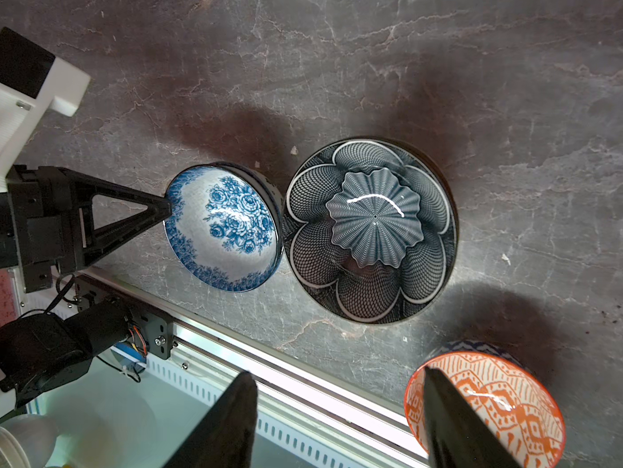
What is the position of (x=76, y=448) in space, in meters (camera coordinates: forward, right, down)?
(0.701, -0.495, 0.421)

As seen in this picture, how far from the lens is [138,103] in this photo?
378 mm

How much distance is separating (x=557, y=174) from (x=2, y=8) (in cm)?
70.3

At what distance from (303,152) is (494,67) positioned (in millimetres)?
179

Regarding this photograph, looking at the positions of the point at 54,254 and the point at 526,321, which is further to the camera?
the point at 526,321

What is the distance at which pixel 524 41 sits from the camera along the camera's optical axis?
204 mm

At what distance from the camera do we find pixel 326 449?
1.300 feet

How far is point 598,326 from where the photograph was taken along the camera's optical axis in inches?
9.22

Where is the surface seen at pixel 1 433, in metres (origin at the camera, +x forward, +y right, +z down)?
(0.631, -0.579, 0.348)

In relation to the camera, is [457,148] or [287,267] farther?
[287,267]

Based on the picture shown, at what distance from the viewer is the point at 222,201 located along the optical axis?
0.960 ft

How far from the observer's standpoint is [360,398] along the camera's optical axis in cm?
35.6

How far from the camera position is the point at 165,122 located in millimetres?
368

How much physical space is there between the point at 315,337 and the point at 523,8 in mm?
346

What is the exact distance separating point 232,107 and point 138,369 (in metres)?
0.438

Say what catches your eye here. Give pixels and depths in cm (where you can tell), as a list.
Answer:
- blue-white floral bowl [220,227]: 30.6 cm
- orange-white diamond bowl [491,413]
- dark scalloped flower bowl [369,229]: 23.1 cm

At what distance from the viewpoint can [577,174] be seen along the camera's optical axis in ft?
0.695
